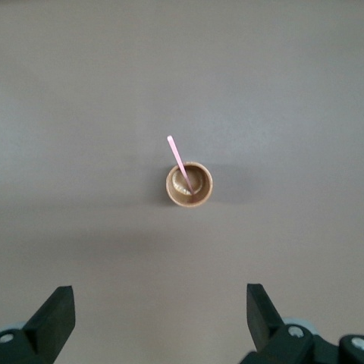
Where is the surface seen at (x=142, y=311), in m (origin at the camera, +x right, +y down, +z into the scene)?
(-0.090, 0.297, 0.670)

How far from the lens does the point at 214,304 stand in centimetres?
66.6

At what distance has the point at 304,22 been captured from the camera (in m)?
0.610

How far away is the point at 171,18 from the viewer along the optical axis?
0.612 metres

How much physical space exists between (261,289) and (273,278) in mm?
571

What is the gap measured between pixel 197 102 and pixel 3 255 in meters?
0.556

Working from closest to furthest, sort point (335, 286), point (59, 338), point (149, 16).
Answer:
point (59, 338) → point (149, 16) → point (335, 286)

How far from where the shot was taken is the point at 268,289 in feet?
2.170

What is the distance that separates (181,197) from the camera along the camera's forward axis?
1.953ft

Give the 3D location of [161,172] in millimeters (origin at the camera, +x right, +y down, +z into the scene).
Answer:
(-44, -21, 641)

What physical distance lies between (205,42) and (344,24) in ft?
0.950

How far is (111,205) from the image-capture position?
2.127ft

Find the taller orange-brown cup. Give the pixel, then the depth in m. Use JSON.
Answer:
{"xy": [189, 186], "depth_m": 0.619}

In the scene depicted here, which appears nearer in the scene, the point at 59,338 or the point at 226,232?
the point at 59,338

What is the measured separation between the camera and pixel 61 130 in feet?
2.081

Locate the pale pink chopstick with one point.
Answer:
(178,158)

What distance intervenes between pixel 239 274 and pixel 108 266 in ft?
0.973

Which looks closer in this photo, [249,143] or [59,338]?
[59,338]

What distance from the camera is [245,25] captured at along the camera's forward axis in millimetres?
611
